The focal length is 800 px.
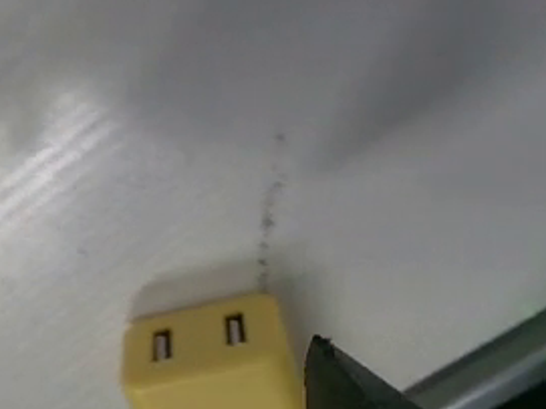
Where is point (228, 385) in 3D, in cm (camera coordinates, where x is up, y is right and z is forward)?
(-4.1, -1.0, 17.8)

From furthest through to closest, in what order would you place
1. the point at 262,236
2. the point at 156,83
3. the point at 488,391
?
1. the point at 488,391
2. the point at 262,236
3. the point at 156,83

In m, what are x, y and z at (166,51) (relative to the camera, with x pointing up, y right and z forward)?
(0.031, -0.022, 0.165)

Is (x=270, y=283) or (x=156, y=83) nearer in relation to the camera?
(x=156, y=83)

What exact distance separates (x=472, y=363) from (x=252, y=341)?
2.69 inches

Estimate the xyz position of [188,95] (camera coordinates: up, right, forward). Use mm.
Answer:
(23, -18, 170)

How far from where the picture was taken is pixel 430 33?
16.9 cm

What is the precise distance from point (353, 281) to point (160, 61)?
7.3 cm

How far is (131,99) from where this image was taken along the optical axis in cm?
16.9

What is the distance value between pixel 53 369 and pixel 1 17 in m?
0.095

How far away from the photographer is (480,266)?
201 mm

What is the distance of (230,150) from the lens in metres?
0.177

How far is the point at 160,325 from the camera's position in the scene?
0.633 ft

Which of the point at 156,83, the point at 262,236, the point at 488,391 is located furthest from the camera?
the point at 488,391

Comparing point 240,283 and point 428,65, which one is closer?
point 428,65

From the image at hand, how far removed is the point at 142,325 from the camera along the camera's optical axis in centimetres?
19.5

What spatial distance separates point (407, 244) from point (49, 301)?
0.292 ft

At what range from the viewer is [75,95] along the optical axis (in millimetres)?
167

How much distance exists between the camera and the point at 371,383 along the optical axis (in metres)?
0.121

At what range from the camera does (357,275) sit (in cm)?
19.8

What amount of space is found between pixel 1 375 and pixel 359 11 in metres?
0.129

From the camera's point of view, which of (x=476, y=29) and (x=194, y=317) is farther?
(x=194, y=317)
